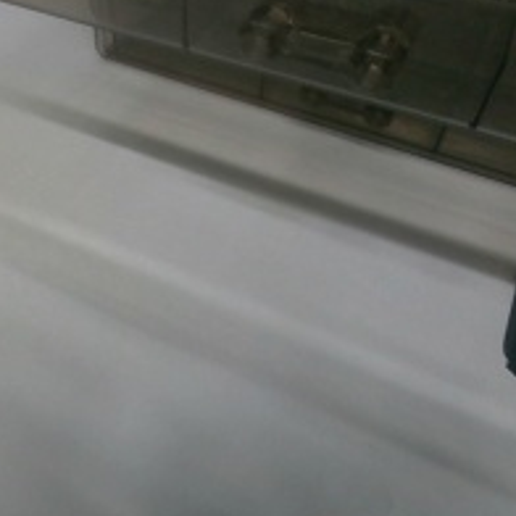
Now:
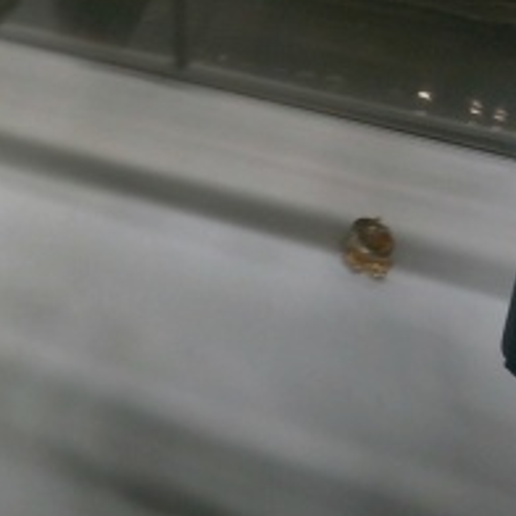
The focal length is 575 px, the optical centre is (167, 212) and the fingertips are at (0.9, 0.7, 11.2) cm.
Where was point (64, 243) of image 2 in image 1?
[294, 251]
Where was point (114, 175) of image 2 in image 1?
[327, 206]
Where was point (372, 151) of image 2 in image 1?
out of view
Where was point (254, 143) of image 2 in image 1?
[435, 194]
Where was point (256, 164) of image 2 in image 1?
[439, 210]
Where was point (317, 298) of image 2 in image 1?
[498, 314]
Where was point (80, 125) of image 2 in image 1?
[295, 166]
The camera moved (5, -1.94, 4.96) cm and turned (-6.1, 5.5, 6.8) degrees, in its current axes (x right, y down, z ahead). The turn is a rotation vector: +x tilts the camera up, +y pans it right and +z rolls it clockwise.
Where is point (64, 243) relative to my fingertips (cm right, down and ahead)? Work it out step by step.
In image 1: (294, 251)
Lens distortion: small
With the camera's turn undone = (294, 251) rotated by (6.1, -5.5, -6.8) degrees = (237, 178)
Parallax in x = 237 - 64 = 173 px
Pixels from centre = 237 - 167 = 70 px
Depth = (focal length * move right - pixels from centre * move ahead) / parallax = (575 * 5 - 70 * 4.96) / 173 = (2875 - 347.2) / 173 = 2527.8 / 173 = 14.6 cm
Right of the camera = (x - centre x) * depth / focal length = (64 - 167) * 14.6 / 575 = -2.6 cm
Down from the camera = (y - centre y) * depth / focal length = (243 - 212) * 14.6 / 575 = 0.8 cm
From the fingertips = (right, down, depth) - fingertips = (-2.6, 0.8, 14.6) - (0.9, 0.7, 11.2) = (-3.5, 0.1, 3.4) cm
Between the fingers? no
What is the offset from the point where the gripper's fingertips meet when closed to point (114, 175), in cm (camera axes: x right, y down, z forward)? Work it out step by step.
In image 1: (327, 206)
Lens distortion: small
With the camera's turn undone = (327, 206) rotated by (6.1, -5.5, -6.8) degrees = (265, 130)
Parallax in x = 265 - 114 = 151 px
Pixels from centre = 265 - 167 = 98 px
Depth = (focal length * move right - pixels from centre * move ahead) / parallax = (575 * 5 - 98 * 4.96) / 151 = (2875 - 486.08) / 151 = 2388.92 / 151 = 15.8 cm
Right of the camera = (x - centre x) * depth / focal length = (114 - 167) * 15.8 / 575 = -1.5 cm
Down from the camera = (y - centre y) * depth / focal length = (175 - 212) * 15.8 / 575 = -1.0 cm
From the fingertips = (right, down, depth) - fingertips = (-1.5, -1.0, 15.8) - (0.9, 0.7, 11.2) = (-2.4, -1.7, 4.6) cm
Between the fingers? no
